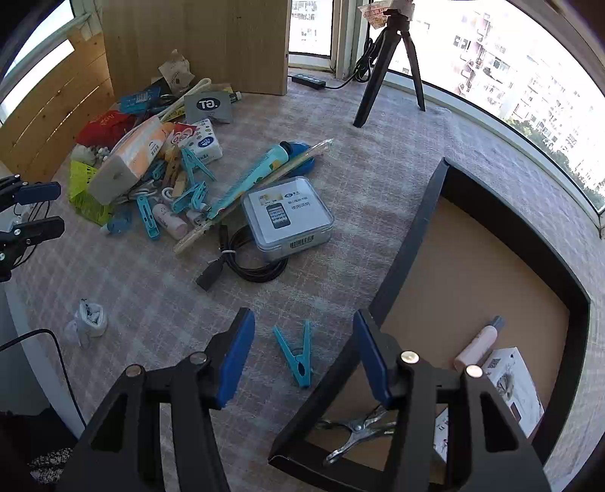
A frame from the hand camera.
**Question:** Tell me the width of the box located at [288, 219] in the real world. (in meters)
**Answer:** Approx. 0.066m

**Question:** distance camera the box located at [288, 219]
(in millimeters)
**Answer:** Approx. 193mm

